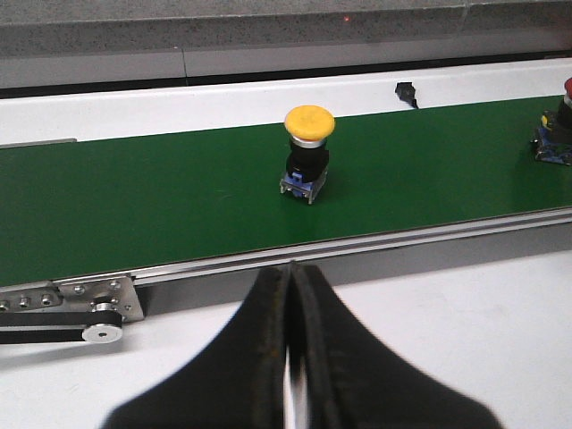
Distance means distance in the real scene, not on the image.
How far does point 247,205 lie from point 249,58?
289mm

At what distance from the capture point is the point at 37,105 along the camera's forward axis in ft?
1.794

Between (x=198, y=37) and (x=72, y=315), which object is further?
(x=198, y=37)

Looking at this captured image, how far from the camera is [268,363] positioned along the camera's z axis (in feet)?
0.237

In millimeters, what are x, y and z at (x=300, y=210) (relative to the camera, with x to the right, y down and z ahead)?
(12, 13, 362)

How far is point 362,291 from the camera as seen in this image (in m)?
0.394

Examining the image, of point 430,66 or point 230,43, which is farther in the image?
point 430,66

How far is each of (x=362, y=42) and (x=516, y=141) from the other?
25.3 cm

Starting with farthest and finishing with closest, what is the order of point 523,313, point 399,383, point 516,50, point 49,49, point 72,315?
point 516,50, point 49,49, point 523,313, point 72,315, point 399,383

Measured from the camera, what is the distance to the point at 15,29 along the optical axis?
49.0 centimetres

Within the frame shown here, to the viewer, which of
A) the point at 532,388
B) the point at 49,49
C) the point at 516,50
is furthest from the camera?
the point at 516,50

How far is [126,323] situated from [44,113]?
31.4 centimetres

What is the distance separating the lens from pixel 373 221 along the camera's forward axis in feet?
1.170

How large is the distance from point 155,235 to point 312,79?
36.1 cm

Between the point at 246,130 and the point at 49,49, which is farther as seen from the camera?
the point at 49,49

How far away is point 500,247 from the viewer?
432 millimetres

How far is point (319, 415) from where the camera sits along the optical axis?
66 millimetres

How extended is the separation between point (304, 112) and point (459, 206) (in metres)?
0.159

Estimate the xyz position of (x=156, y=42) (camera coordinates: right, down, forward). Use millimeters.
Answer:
(-157, -184, 534)

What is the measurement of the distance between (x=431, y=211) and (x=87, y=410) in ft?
0.995

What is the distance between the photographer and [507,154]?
1.369ft

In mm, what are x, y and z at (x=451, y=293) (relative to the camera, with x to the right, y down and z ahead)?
(148, 89, 395)

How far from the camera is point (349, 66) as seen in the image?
62.2 cm
